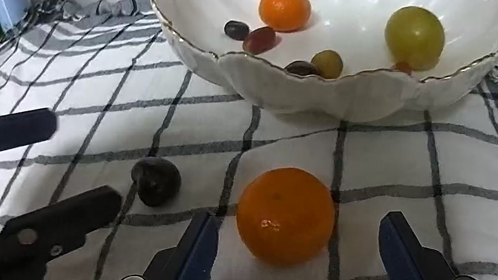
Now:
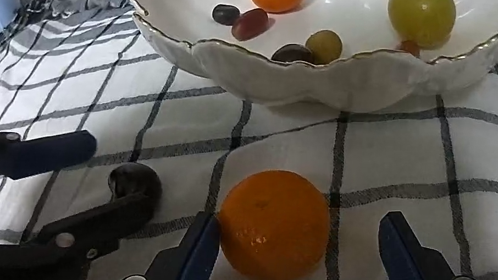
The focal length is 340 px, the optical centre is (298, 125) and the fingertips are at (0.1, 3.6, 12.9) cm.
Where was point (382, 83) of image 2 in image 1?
[378, 97]
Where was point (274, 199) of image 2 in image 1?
[288, 193]
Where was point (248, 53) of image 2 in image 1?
[271, 65]
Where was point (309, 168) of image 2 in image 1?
[315, 168]
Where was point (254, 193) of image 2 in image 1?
[271, 187]
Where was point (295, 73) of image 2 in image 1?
[309, 85]
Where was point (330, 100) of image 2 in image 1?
[334, 111]
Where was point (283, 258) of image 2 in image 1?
[294, 243]
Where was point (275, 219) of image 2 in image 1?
[289, 210]
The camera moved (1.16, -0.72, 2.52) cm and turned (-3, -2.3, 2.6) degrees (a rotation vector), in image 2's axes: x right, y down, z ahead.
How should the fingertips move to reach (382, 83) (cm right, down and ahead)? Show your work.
In image 1: (378, 97)
Lens distortion: small
Without the rotation = (378, 97) rotated by (3, 2.3, -2.6) degrees = (391, 75)
Shift in x = 391 − 382 = 9 px, too small to triangulate
Depth ≈ 13.6 cm
Right of the camera = (x − centre x) × depth ÷ focal length = (382 − 298) × 13.6 ÷ 340 = 3.4 cm
Down from the camera = (y − centre y) × depth ÷ focal length = (83 − 125) × 13.6 ÷ 340 = -1.7 cm
From the fingertips = (right, down, depth) − fingertips = (3.4, -1.7, 13.6) − (0.1, 3.6, 12.9) = (3.3, -5.3, 0.7) cm
Would the fingertips close on that exact spot? no
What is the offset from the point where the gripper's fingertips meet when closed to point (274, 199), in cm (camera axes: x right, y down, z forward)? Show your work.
In image 1: (288, 193)
Lens distortion: small
Without the rotation = (288, 193) rotated by (3, 2.3, -2.6) degrees = (304, 175)
Shift in x = 304 − 274 = 30 px
Pixels from centre = 304 − 298 = 6 px
Depth = (focal length × move right − pixels from centre × move ahead) ÷ shift = (340 × 1.16 − 6 × 2.52) ÷ 30 = (394.4 − 15.12) ÷ 30 = 379.28 ÷ 30 = 12.6 cm
Right of the camera = (x − centre x) × depth ÷ focal length = (274 − 298) × 12.6 ÷ 340 = -0.9 cm
Down from the camera = (y − centre y) × depth ÷ focal length = (199 − 125) × 12.6 ÷ 340 = 2.7 cm
From the fingertips = (right, down, depth) − fingertips = (-0.9, 2.7, 12.6) − (0.1, 3.6, 12.9) = (-1.0, -0.9, -0.3) cm
Would the fingertips close on that exact spot? yes
